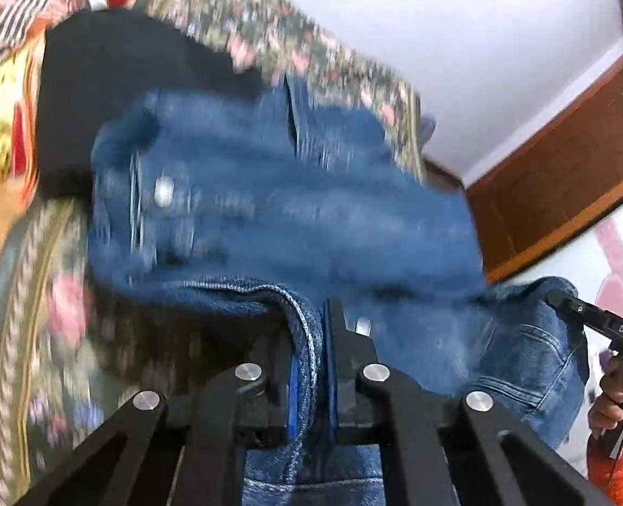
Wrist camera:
<question>How far off is the black garment near (x=108, y=93) from the spot at pixel (x=333, y=164)? Reply in plain English. Don't guess: give None if it isn't shown.</question>
<answer>Around 0.268 meters, point to point.</answer>
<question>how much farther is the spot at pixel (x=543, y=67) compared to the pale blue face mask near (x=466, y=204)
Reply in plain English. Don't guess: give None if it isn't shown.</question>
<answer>None</answer>
<question>How far off is the spot at pixel (x=430, y=166) from the spot at pixel (x=510, y=245)? Reply in plain English.</question>
<answer>It comes to 0.794 meters.</answer>
